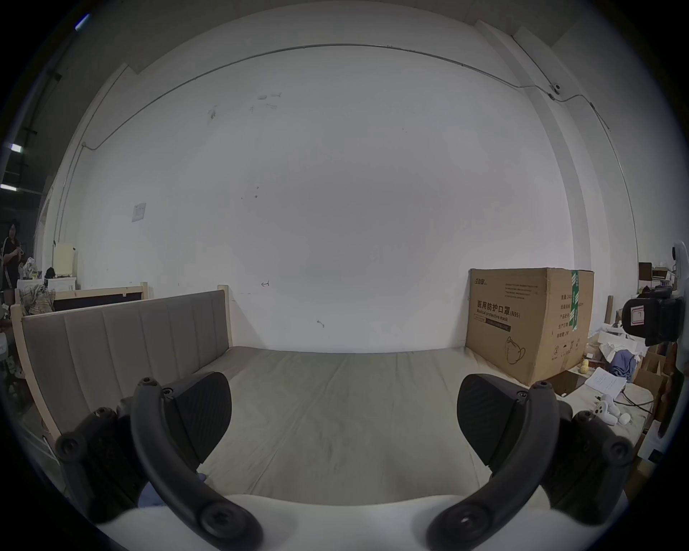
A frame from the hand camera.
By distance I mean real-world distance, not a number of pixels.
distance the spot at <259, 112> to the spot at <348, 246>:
1.28 metres
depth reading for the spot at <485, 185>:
1.12 metres
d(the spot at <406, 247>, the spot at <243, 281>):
1.00 metres
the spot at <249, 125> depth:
1.14 metres
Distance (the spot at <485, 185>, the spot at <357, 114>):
1.02 metres
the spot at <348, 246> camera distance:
1.15 metres
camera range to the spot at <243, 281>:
1.15 metres
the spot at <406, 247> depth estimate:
1.15 metres
